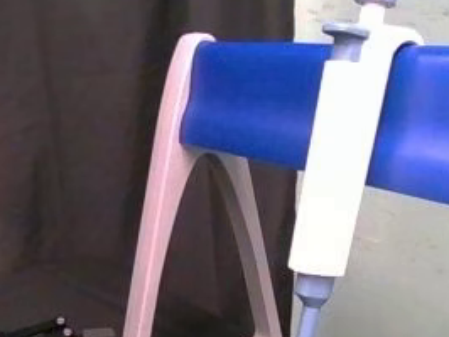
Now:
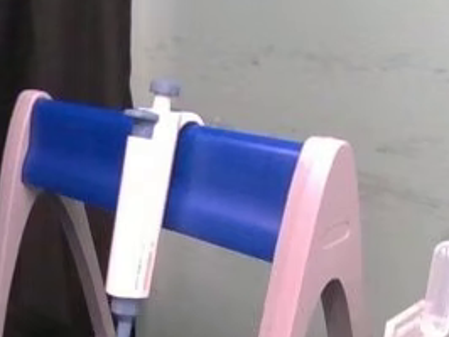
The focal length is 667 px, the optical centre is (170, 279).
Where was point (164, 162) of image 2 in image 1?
[374, 93]
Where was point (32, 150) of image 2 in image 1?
[193, 104]
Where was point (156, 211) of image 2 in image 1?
[361, 160]
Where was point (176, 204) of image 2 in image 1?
[386, 153]
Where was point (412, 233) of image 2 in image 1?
out of view
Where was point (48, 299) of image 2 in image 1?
[196, 290]
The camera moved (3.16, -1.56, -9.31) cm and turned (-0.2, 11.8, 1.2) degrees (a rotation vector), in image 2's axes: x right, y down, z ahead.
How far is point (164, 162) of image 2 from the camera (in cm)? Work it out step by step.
Same point in image 1: (374, 93)
Lens distortion: small
With the camera's turn undone = (374, 93) rotated by (0.2, -11.8, -1.2) degrees = (227, 95)
Disparity in y = 95 - 162 = -67 px
Pixels from centre = 95 - 279 = -184 px
Depth = (focal length · move down - pixels from centre · move ahead) / disparity = (667 · (-1.56) - (-184) · (-9.31)) / (-67) = (-1040.52 - 1713.04) / (-67) = -2753.56 / (-67) = 41.1 cm
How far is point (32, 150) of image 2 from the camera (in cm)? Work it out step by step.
Same point in image 1: (193, 104)
Lens distortion: small
With the camera's turn undone = (193, 104) rotated by (0.2, -11.8, -1.2) degrees = (51, 100)
Disparity in y = 100 - 150 = -50 px
Pixels from centre = 100 - 279 = -179 px
Depth = (focal length · move down - pixels from centre · move ahead) / disparity = (667 · (-1.56) - (-179) · (-9.31)) / (-50) = (-1040.52 - 1666.49) / (-50) = -2707.01 / (-50) = 54.1 cm
